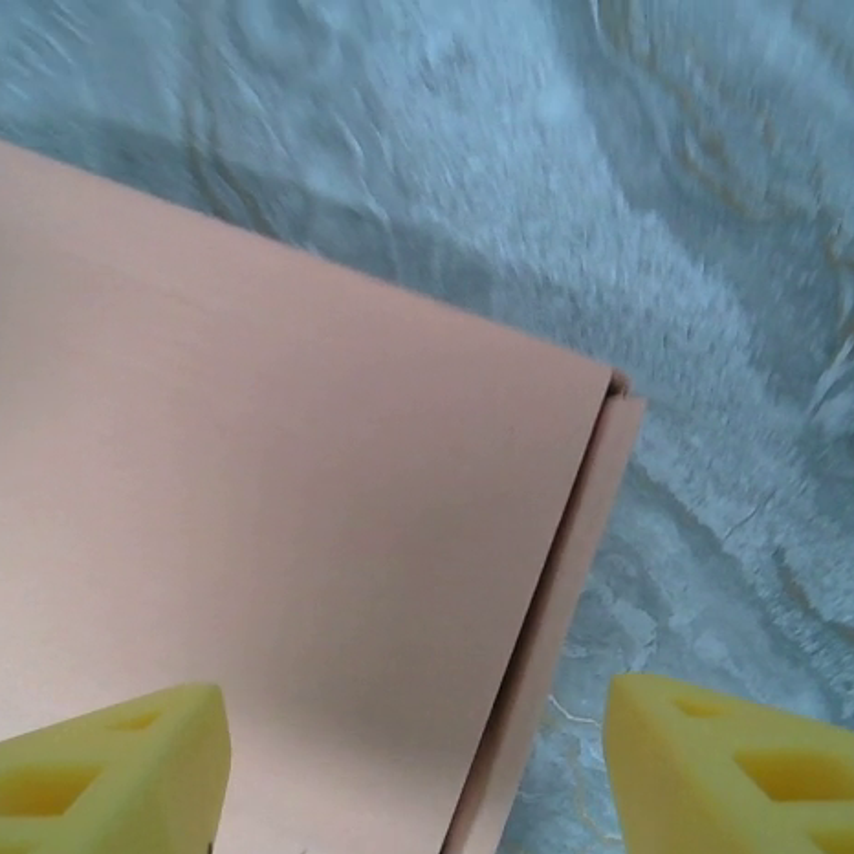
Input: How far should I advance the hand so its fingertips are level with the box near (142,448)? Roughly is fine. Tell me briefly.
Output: About 52 millimetres, forward only.
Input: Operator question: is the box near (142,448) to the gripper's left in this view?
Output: yes
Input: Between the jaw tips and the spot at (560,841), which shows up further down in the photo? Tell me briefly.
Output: In the photo, the spot at (560,841) appears further down.
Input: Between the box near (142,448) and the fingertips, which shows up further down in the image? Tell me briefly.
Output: The fingertips are further down in the image.
